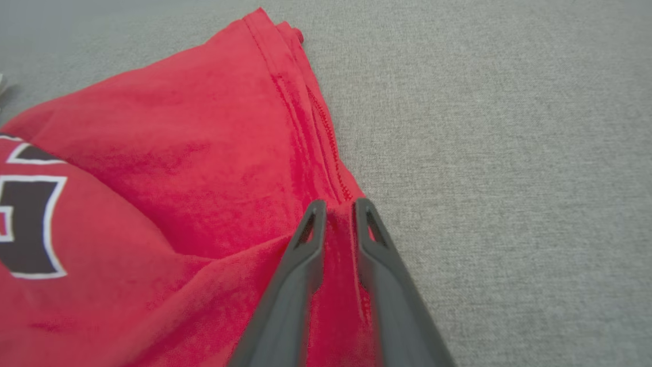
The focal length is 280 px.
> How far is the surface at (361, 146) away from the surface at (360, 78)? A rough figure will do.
Just about 2 inches.
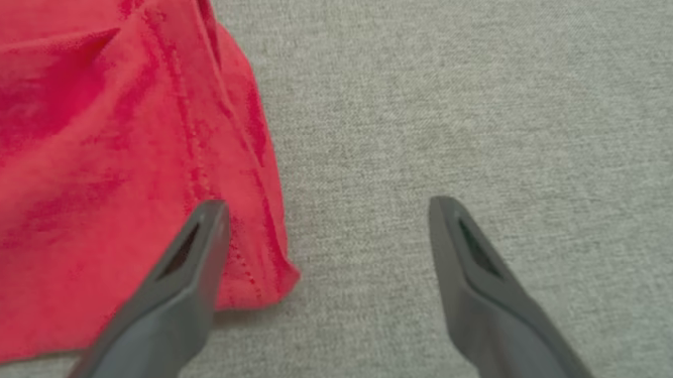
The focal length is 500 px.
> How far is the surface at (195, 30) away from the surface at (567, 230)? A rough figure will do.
Just about 4 inches.
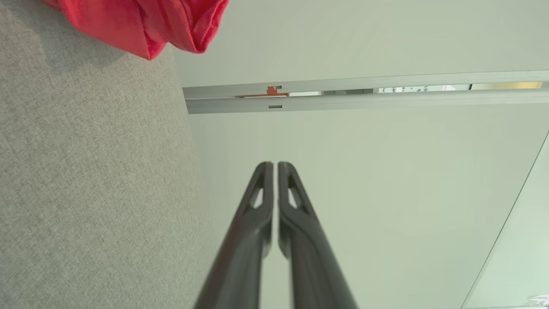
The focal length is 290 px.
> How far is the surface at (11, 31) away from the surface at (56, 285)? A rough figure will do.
Just about 6 inches.
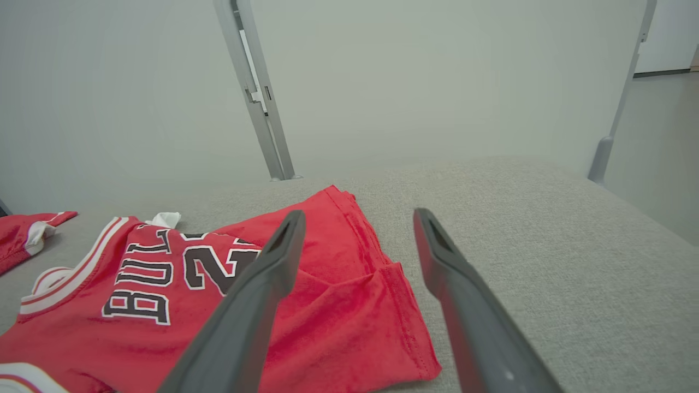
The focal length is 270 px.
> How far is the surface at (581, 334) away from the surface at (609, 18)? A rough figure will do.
Just about 33 inches.
